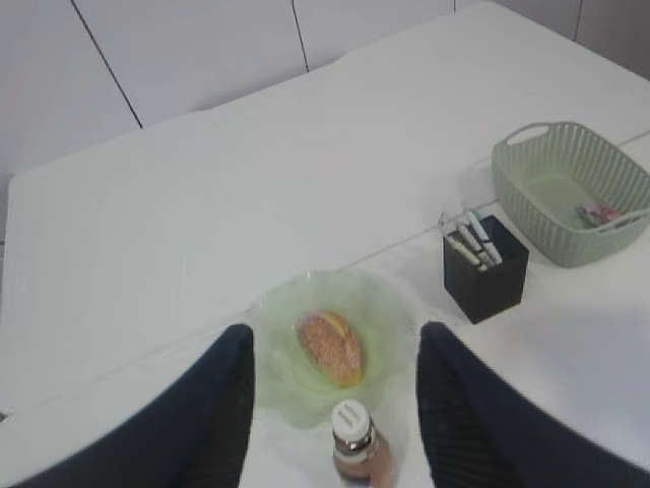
- From fingertips to the bottle, what's the distance? Report lengths in inches. No need to be exact. Say it as you would aloud.
- Fourteen inches
